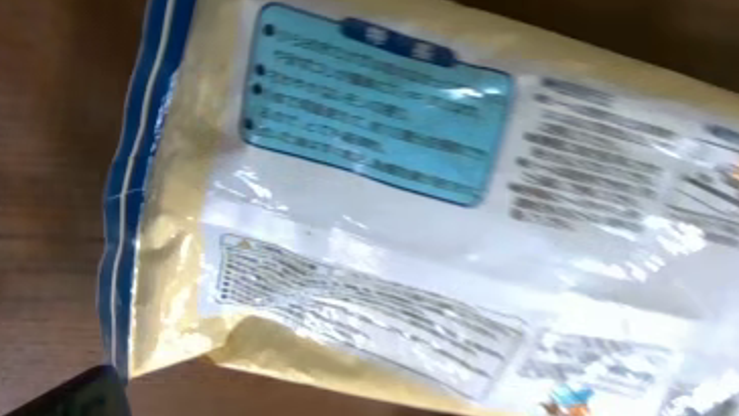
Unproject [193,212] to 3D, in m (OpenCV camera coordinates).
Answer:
(-0.043, 0.001, 0.171)

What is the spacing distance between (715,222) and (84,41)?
0.172 m

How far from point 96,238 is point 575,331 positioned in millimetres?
141

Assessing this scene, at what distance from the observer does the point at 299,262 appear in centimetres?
17.6

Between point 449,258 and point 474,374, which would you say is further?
point 474,374

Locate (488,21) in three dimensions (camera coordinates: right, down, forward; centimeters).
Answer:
(2.8, -4.4, 15.2)

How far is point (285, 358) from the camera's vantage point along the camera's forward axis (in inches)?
7.85

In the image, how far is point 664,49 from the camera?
0.177 m

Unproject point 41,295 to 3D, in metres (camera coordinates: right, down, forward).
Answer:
(-0.096, 0.025, 0.213)

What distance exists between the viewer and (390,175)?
15.8 centimetres

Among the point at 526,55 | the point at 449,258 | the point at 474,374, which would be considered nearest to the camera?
the point at 526,55

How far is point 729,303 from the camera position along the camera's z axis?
0.582 feet

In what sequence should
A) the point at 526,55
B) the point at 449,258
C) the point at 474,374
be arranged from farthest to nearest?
the point at 474,374
the point at 449,258
the point at 526,55

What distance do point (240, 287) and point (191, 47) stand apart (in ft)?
0.221

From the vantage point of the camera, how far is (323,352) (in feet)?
0.642

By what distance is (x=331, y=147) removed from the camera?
15.5 centimetres

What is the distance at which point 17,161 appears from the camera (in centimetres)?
19.4

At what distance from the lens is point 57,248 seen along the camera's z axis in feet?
0.675

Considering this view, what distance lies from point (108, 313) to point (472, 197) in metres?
0.103

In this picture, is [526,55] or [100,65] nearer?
[526,55]

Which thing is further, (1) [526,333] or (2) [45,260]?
(2) [45,260]

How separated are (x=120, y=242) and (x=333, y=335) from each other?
61 mm

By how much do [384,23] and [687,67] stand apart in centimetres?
9.5
